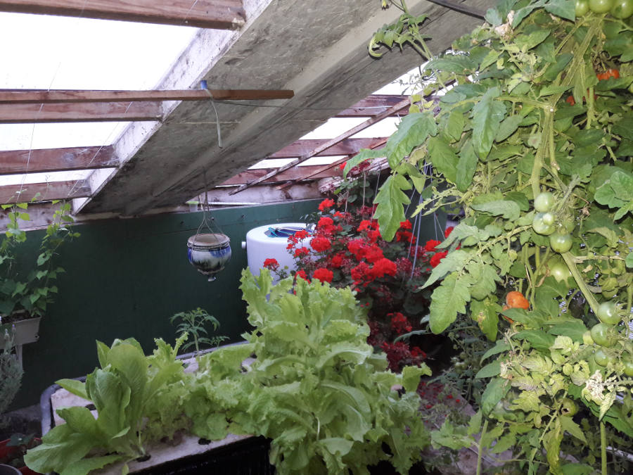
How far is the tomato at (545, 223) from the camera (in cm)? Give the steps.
Endpoints: (532, 223), (555, 223)
Actual span ≈ 4.8 cm
Span in pixels = 555 - 532 = 23 px
Focal length ≈ 510 px
Distance = focal length · actual span / span in pixels = 510 · 4.8 / 23 = 106.4 cm
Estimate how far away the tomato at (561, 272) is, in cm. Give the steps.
Endpoints: (550, 264), (567, 283)
Actual span ≈ 5.4 cm
Span in pixels = √((567 - 550)² + (283 - 264)²) = 25 px
Distance = focal length · actual span / span in pixels = 510 · 5.4 / 25 = 110.2 cm
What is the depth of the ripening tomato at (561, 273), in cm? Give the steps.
Endpoints: (549, 272), (570, 272)
Actual span ≈ 4.6 cm
Span in pixels = 570 - 549 = 21 px
Distance = focal length · actual span / span in pixels = 510 · 4.6 / 21 = 111.7 cm
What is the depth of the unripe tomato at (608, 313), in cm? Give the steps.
Endpoints: (596, 313), (619, 313)
Actual span ≈ 4.8 cm
Span in pixels = 619 - 596 = 23 px
Distance = focal length · actual span / span in pixels = 510 · 4.8 / 23 = 106.4 cm
